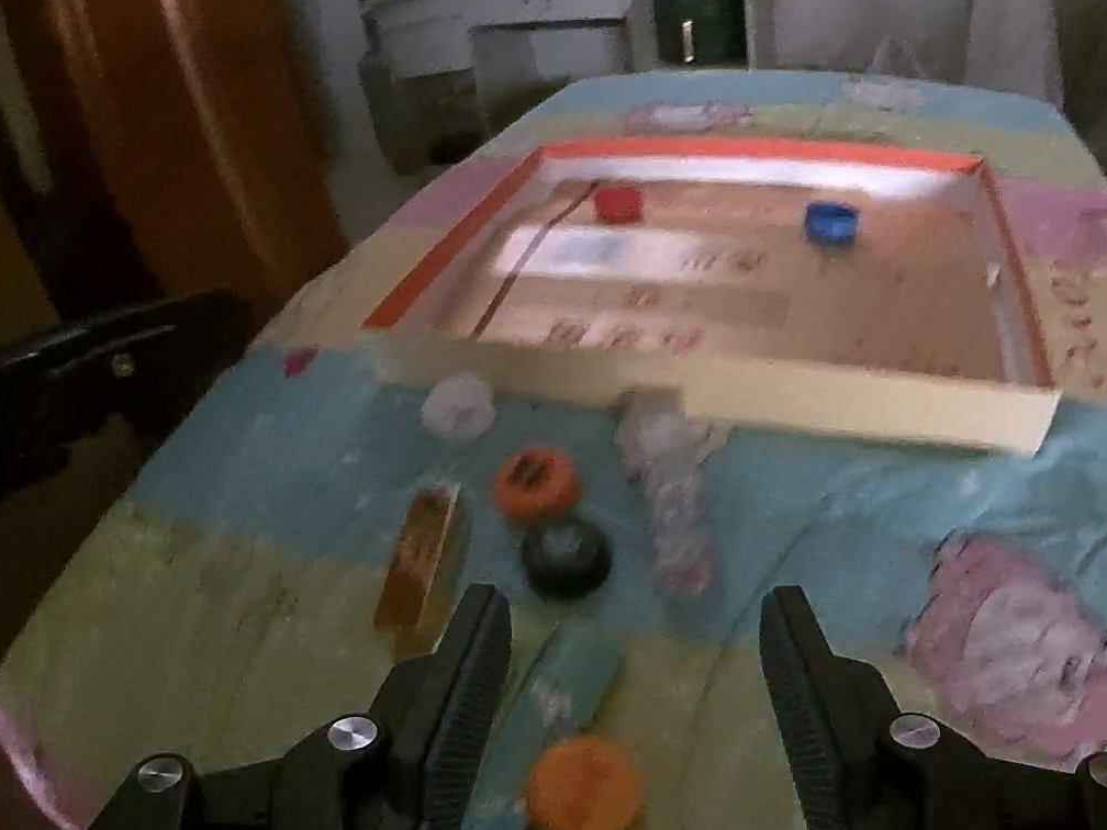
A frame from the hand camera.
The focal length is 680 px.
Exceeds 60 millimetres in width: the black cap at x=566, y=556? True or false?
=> false
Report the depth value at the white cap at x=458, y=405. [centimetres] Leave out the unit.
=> 28.0
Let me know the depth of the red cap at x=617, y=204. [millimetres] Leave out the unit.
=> 396
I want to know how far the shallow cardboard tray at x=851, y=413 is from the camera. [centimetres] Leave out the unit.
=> 24.2
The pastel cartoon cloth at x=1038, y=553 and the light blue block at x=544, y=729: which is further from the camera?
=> pastel cartoon cloth
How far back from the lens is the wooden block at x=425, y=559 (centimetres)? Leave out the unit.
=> 21.7
